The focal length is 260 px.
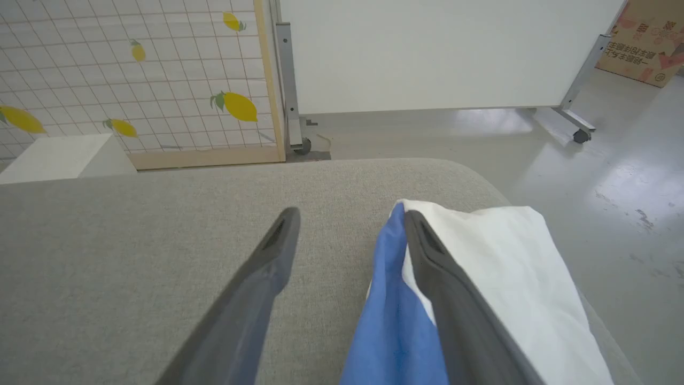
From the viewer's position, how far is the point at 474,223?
196 mm

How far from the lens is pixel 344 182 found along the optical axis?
0.307 meters

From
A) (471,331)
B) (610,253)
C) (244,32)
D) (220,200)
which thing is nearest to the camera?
(471,331)

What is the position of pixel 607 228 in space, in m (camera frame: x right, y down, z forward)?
(0.781, 0.106, 0.753)

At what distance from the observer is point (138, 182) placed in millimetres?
292

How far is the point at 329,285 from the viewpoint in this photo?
207 mm

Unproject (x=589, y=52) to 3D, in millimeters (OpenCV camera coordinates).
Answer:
(912, -520, 932)

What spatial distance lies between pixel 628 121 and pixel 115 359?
1.893m

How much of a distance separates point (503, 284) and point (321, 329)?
0.411ft

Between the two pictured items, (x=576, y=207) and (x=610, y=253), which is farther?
(x=576, y=207)

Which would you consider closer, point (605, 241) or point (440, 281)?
point (440, 281)

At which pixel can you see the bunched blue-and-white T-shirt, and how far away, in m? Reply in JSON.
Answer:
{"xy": [513, 267], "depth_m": 0.180}

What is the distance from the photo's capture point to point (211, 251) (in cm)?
22.4

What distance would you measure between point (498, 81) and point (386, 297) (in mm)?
1089

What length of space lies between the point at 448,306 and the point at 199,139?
34.55 inches

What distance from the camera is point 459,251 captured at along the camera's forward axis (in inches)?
7.22

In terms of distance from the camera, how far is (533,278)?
0.186 metres

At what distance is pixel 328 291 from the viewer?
204mm
